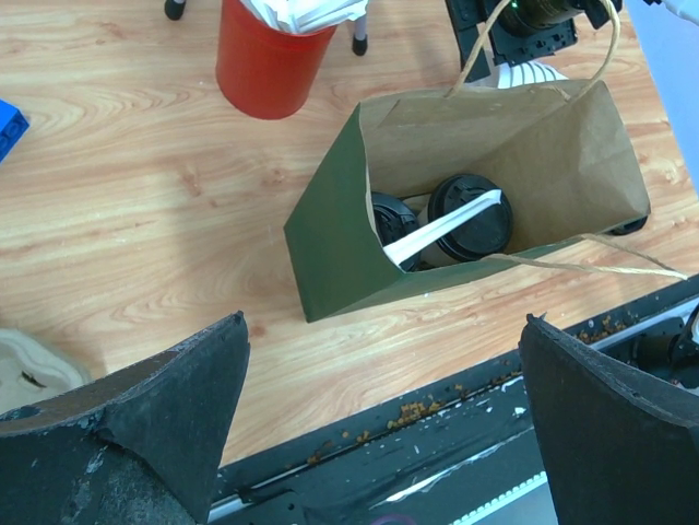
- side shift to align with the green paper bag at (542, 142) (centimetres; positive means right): 14
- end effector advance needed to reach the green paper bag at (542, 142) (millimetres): 268
